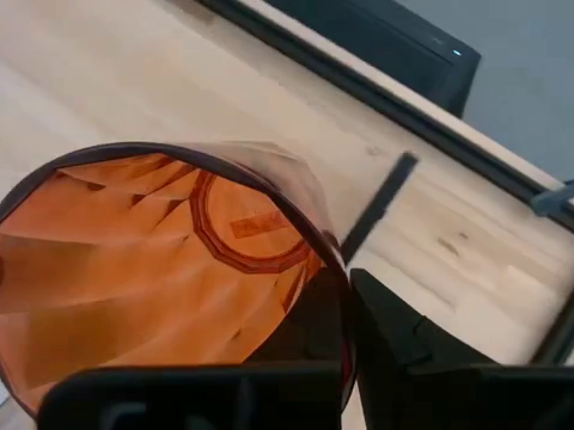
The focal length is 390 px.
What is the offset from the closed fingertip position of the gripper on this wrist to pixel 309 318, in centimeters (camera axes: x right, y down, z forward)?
(-1.4, 0.0, -3.4)

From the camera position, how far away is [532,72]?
4.209 feet

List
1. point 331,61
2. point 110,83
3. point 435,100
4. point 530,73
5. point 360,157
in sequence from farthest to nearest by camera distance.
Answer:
point 530,73 > point 435,100 > point 331,61 > point 110,83 > point 360,157

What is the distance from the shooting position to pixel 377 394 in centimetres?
7.6

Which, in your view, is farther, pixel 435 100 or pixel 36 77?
pixel 435 100

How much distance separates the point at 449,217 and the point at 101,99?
34.8cm

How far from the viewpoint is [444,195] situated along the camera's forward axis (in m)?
0.41

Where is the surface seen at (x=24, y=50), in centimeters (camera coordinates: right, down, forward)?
(-21.0, -13.2, 32.4)

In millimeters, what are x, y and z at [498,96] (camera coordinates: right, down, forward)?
(735, -415, 1290)

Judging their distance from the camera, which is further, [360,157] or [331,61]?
[331,61]

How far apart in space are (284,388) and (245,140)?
0.880 feet

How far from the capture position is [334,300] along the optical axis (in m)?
0.08

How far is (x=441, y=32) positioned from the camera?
809 millimetres

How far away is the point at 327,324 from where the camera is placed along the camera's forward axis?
7.1cm

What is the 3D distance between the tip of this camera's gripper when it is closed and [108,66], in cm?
29.4

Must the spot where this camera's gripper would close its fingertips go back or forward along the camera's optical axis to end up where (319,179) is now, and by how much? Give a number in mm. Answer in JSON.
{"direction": "forward", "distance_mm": 172}

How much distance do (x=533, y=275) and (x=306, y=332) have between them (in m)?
0.41

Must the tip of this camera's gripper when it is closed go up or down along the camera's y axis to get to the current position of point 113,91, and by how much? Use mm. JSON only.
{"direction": "up", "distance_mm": 116}

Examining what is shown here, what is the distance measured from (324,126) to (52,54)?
22.7cm

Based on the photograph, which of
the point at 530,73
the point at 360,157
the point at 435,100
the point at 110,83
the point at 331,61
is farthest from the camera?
the point at 530,73

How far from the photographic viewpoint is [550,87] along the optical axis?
1270mm

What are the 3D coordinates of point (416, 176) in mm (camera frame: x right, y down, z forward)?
(143, -43, 416)

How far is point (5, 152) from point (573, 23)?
168.7 cm

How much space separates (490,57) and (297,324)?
153.9 cm

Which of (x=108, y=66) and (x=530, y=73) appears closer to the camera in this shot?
(x=108, y=66)

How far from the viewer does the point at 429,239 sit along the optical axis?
40.8 centimetres

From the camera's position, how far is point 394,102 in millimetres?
422
